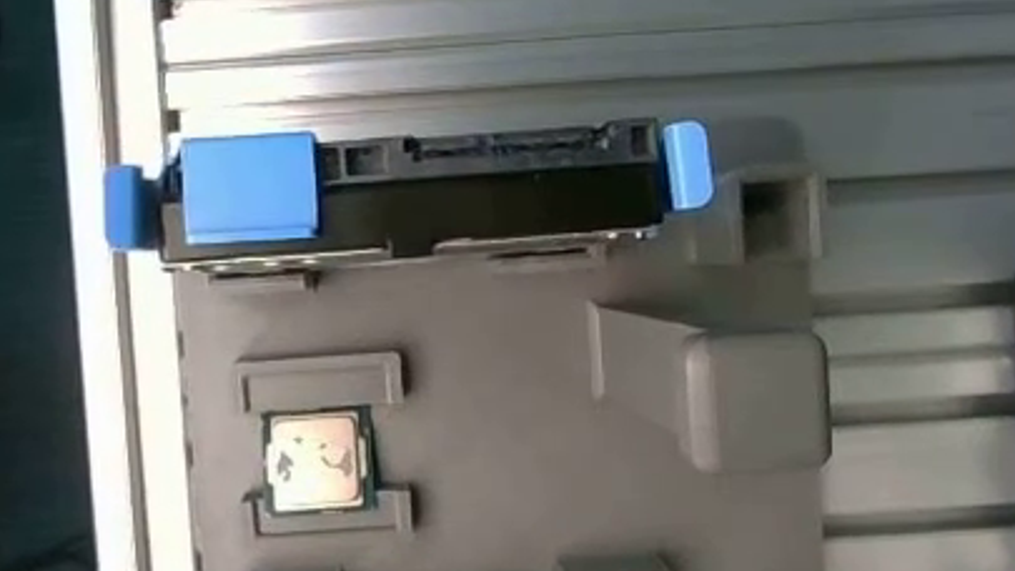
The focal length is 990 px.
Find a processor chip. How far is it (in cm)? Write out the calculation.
Pixel: (317, 454)
Opposite edges: (267, 465), (368, 459)
Size in the image = sqrt((368 - 267)^2 + (465 - 459)^2) = 101 px
Physical size ≈ 3.4 cm
Distance = focal length * physical size / size in the image = 990 * 3.4 / 101 = 33.3 cm
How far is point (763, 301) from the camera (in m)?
0.345
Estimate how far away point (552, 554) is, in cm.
34.8
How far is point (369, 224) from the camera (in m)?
0.196
